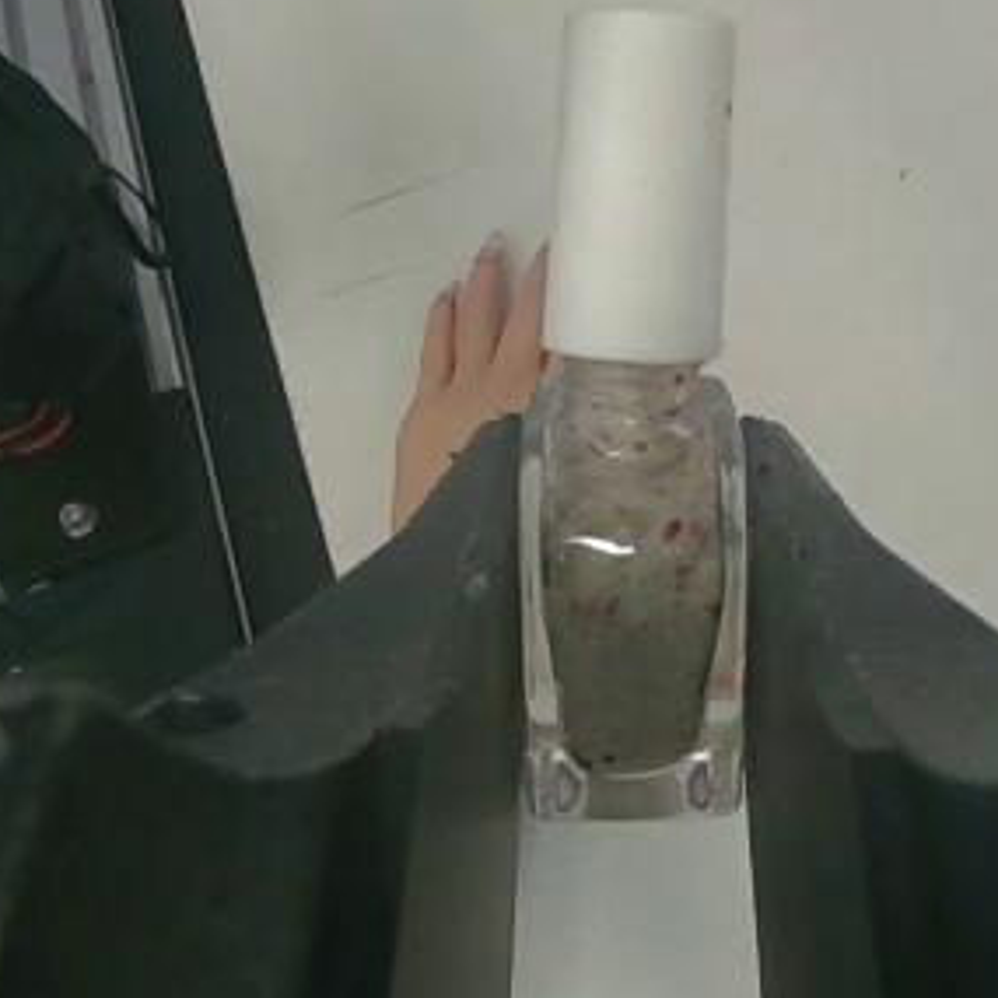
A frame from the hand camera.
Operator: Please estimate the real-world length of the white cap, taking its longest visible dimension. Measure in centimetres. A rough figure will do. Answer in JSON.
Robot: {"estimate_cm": 3}
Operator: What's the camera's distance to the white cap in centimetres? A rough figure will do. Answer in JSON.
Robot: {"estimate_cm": 12}
